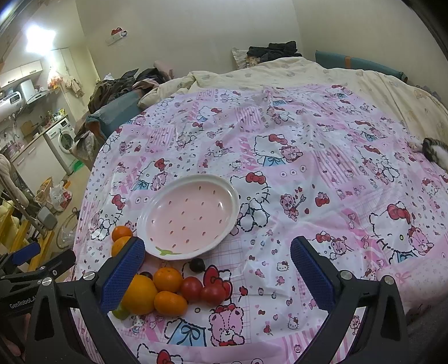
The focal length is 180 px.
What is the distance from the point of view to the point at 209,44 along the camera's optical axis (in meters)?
1.271

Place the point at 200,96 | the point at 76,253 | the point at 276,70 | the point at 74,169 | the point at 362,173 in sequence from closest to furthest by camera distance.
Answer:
the point at 362,173, the point at 76,253, the point at 200,96, the point at 276,70, the point at 74,169

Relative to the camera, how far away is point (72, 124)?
6.602 ft

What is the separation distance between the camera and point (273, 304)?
17.2 centimetres

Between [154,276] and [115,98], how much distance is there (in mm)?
929

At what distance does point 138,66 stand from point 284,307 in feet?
6.066

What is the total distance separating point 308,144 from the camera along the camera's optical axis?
14.75 inches

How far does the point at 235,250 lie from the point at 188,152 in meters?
0.309

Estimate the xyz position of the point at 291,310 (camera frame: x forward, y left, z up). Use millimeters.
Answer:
(159, -82, -150)

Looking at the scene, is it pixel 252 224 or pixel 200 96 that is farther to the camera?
pixel 200 96

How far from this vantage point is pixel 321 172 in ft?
1.061

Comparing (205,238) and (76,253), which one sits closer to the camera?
(205,238)

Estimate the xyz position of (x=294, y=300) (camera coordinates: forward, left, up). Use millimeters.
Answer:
(169, -87, -142)

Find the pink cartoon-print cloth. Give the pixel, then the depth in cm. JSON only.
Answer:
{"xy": [311, 175], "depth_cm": 32.6}

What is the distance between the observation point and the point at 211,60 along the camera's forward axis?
1366 millimetres

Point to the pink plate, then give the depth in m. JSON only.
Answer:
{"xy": [155, 203], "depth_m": 0.358}

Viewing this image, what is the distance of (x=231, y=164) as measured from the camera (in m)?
0.414

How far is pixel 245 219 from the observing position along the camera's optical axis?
299mm

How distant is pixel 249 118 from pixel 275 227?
40.0cm
